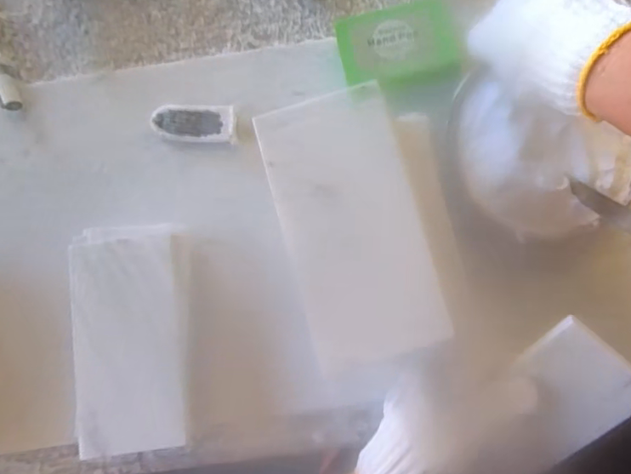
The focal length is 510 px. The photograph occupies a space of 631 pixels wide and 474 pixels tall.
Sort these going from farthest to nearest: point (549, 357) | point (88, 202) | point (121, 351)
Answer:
point (88, 202) > point (121, 351) > point (549, 357)

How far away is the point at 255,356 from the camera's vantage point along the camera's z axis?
0.443 meters

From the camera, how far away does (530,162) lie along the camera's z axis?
33.9 centimetres

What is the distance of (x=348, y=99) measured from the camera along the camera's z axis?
294 millimetres

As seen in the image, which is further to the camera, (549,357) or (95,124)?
(95,124)

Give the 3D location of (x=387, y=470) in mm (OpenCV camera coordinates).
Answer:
(48, 143, 320)

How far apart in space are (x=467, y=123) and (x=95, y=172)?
31.5 cm

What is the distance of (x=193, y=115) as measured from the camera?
0.446 metres

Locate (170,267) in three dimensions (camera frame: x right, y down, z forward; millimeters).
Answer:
(-101, 21, 412)

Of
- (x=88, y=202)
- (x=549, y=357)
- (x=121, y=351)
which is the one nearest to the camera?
(x=549, y=357)

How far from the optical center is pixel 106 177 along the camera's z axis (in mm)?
472

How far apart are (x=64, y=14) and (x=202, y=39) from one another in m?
0.132

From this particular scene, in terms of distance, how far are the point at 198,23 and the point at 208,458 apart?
0.371 meters

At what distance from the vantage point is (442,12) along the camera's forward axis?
0.381 metres

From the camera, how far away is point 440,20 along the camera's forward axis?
1.254 feet

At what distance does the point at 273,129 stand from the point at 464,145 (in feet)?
0.488

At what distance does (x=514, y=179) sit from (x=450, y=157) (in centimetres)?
5.1

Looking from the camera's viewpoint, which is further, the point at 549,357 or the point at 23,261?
the point at 23,261

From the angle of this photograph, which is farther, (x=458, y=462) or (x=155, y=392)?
(x=155, y=392)

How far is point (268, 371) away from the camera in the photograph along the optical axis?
1.458 ft

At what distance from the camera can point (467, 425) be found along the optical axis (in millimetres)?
320

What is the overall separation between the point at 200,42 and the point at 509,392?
388 millimetres

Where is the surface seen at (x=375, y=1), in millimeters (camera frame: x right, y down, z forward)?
(56, -210, 435)
